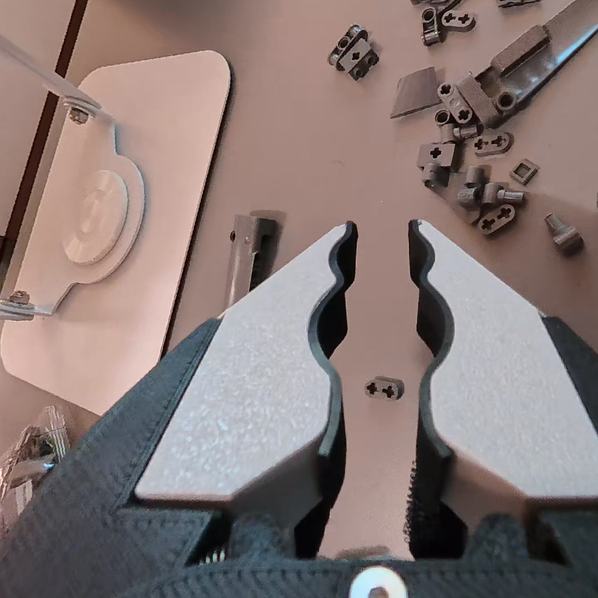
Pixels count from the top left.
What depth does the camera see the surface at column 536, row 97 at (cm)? 17.0
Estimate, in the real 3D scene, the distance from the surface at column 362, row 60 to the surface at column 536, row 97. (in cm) 8.7
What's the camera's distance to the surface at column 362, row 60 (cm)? 21.8
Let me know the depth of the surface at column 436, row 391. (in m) 0.076
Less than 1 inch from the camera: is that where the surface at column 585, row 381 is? no
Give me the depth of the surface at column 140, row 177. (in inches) 12.1
